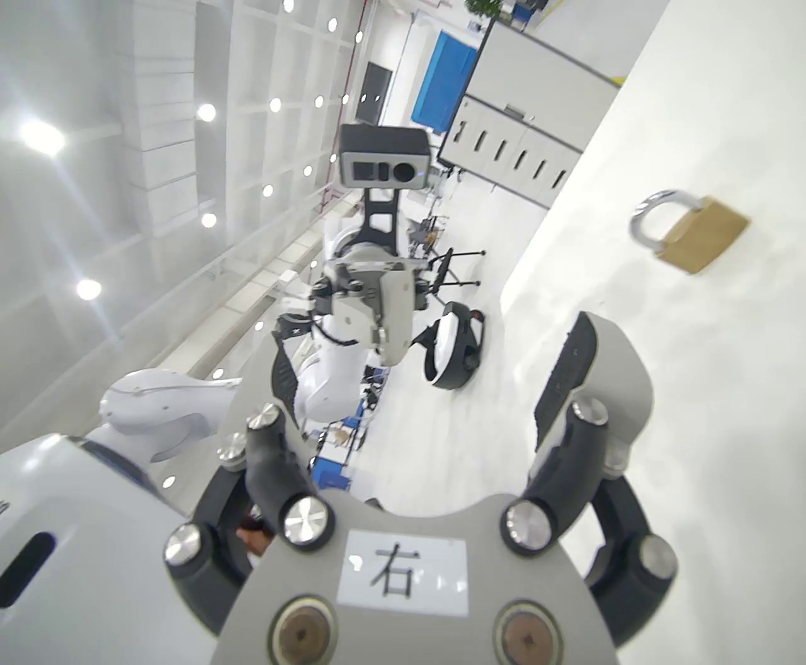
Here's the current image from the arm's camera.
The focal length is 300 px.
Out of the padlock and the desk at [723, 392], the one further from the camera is the padlock.
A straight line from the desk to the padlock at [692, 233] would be 3.7 inches long.
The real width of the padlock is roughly 1.7 inches.
